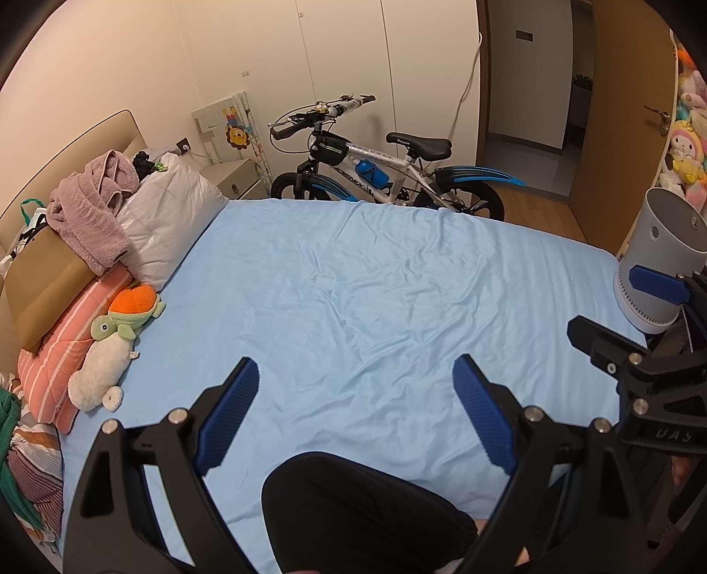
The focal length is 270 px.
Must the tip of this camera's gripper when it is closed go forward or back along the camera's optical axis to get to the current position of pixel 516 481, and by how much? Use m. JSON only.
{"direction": "back", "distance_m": 0.082}

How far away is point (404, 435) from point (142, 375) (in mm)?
641

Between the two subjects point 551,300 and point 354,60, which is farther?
point 354,60

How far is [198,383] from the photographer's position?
0.49 meters

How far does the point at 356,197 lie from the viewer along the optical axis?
1184 mm

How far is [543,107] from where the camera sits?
1.81 meters

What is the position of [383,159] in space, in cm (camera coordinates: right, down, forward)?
(11.2, -51.1, 99.3)

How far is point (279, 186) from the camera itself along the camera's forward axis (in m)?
1.29

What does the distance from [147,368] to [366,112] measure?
4.415 ft

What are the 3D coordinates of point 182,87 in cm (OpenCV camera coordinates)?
(-104.0, -120.8, 104.2)

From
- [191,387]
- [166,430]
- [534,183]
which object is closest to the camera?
[166,430]

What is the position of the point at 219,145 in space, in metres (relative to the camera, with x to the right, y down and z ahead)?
(-0.854, -0.892, 1.389)

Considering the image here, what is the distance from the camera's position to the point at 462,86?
2.839 feet

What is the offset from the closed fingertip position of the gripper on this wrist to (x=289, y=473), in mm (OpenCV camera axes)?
(-81, 195, 141)

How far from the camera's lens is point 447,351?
1.553 ft

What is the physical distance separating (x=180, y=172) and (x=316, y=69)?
0.81 meters

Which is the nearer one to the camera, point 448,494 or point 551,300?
point 448,494

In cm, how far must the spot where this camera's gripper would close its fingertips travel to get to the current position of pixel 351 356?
38.2

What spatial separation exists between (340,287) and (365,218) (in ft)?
0.85

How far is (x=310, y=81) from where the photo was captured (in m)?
1.05

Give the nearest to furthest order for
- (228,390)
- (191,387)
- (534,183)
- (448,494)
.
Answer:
(228,390) < (448,494) < (191,387) < (534,183)

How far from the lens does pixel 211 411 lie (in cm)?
7.9

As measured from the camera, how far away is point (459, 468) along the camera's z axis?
0.34 meters

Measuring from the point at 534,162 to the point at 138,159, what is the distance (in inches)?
114.19

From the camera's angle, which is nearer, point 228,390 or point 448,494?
point 228,390

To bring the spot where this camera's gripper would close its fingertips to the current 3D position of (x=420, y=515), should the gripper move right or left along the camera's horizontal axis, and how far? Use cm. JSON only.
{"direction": "right", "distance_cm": 9.3}

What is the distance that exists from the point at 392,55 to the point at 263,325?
46.76 inches
